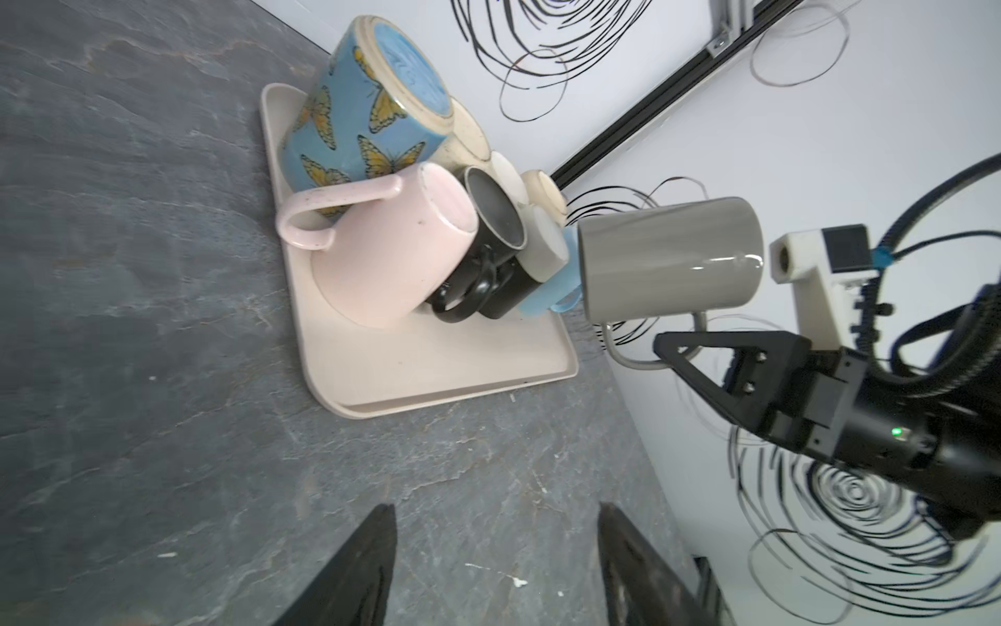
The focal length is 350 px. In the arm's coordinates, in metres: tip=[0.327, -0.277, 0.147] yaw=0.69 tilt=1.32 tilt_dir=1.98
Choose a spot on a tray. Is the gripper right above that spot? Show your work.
Tray: pixel (434, 369)
Going straight down, the gripper lands at: (270, 582)
Offset right in the picture ≈ 0.074 m
Offset up in the picture ≈ 0.145 m
Picture right, in the arm's axes = (cos(yaw), sin(yaw)) = (cos(0.69), sin(0.69)) = (0.771, 0.637)
Picture up, in the arm's axes = (-sin(yaw), cos(yaw)) = (-0.637, 0.771)
Move = offset right * picture right + offset up * picture up = 0.074 * (0.771, 0.637) + 0.145 * (-0.637, 0.771) = (-0.035, 0.159) m
Goal = tip + move = (0.327, -0.277) + (-0.035, 0.159) = (0.292, -0.118) m
Distance to move = sqrt((-0.035)^2 + 0.159^2) = 0.163 m
Lined up (within 0.02 m)? 0.163 >= 0.02, so no
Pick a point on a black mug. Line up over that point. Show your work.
Black mug: pixel (496, 217)
Going straight down, the gripper lands at: (270, 582)
Offset right in the picture ≈ 0.048 m
Offset up in the picture ≈ 0.228 m
Picture right, in the arm's axes = (cos(yaw), sin(yaw)) = (cos(0.69), sin(0.69)) = (0.771, 0.637)
Picture up, in the arm's axes = (-sin(yaw), cos(yaw)) = (-0.637, 0.771)
Move = offset right * picture right + offset up * picture up = 0.048 * (0.771, 0.637) + 0.228 * (-0.637, 0.771) = (-0.108, 0.206) m
Goal = tip + move = (0.327, -0.277) + (-0.108, 0.206) = (0.219, -0.071) m
Distance to move = sqrt((-0.108)^2 + 0.206^2) = 0.233 m
Lined up before the move (within 0.02 m)? 0.233 >= 0.02, so no
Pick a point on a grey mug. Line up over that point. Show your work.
Grey mug: pixel (668, 256)
Going straight down, the gripper lands at: (270, 582)
Offset right in the picture ≈ 0.110 m
Offset up in the picture ≈ 0.157 m
Picture right, in the arm's axes = (cos(yaw), sin(yaw)) = (cos(0.69), sin(0.69)) = (0.771, 0.637)
Picture up, in the arm's axes = (-sin(yaw), cos(yaw)) = (-0.637, 0.771)
Move = offset right * picture right + offset up * picture up = 0.110 * (0.771, 0.637) + 0.157 * (-0.637, 0.771) = (-0.015, 0.191) m
Goal = tip + move = (0.327, -0.277) + (-0.015, 0.191) = (0.312, -0.086) m
Distance to move = sqrt((-0.015)^2 + 0.191^2) = 0.192 m
Lined up before the move (within 0.02 m)? 0.192 >= 0.02, so no
